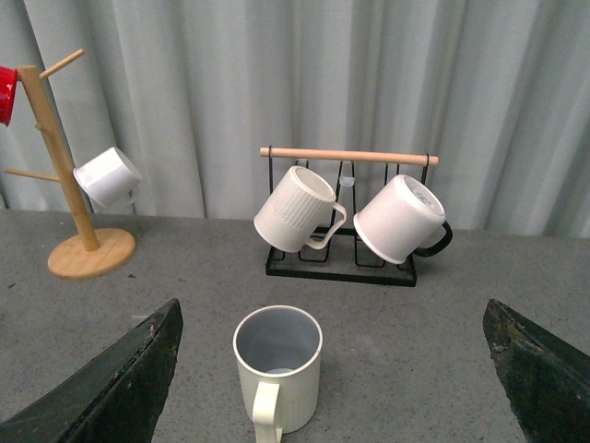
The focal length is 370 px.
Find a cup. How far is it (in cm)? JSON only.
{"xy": [278, 366], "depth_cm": 41.5}
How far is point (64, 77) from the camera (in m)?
0.568
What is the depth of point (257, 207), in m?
0.693
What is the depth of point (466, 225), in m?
0.693
